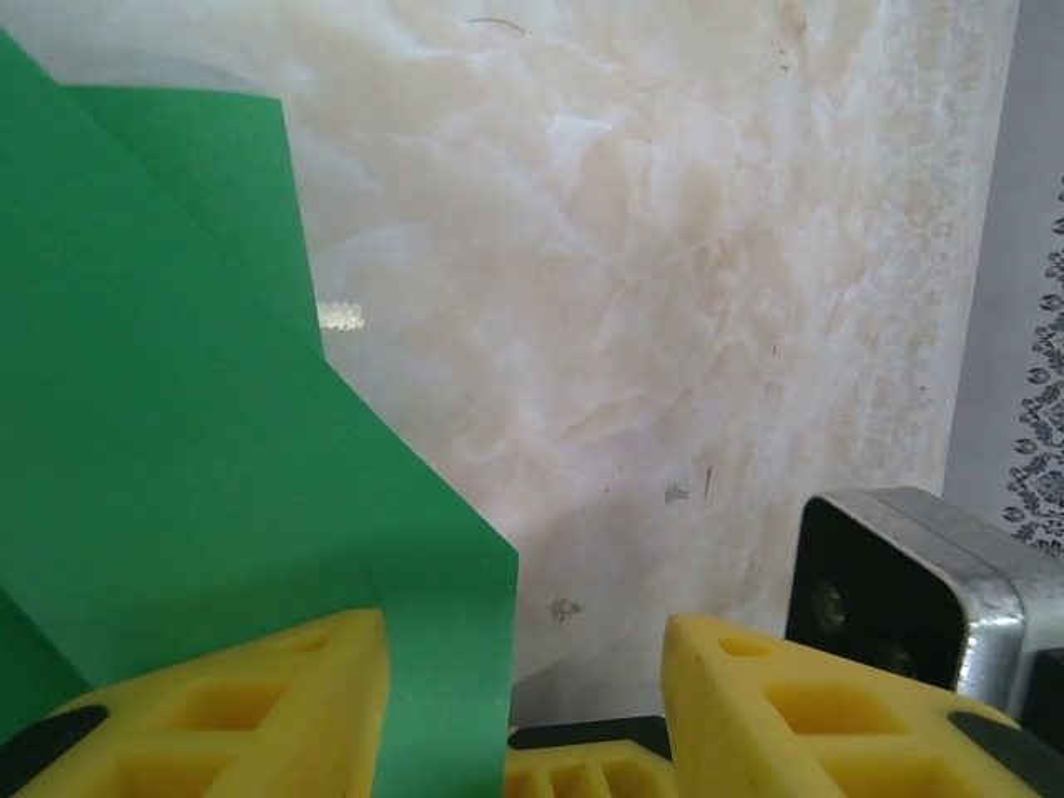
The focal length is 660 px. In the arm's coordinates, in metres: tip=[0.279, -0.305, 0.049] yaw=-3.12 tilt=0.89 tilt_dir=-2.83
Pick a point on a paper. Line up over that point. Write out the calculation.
Paper: pixel (183, 416)
Where the gripper would land: (482, 621)
Offset right in the image ≈ -0.034 m
Offset up in the image ≈ 0.037 m
Image right, in the arm's axes = (cos(yaw), sin(yaw)) = (cos(-3.12), sin(-3.12)) = (-1.000, -0.022)
Image up, in the arm's axes = (-sin(yaw), cos(yaw)) = (0.022, -1.000)
Move = offset right · image right + offset up · image up = -0.034 · (-1.000, -0.022) + 0.037 · (0.022, -1.000) = (0.035, -0.036) m
Goal = tip + move = (0.279, -0.305) + (0.035, -0.036) = (0.314, -0.341) m
Distance to move = √(0.035² + (-0.036)²) = 0.050 m
Lined up to begin with (within 0.02 m)? 0.050 ≥ 0.02, so no
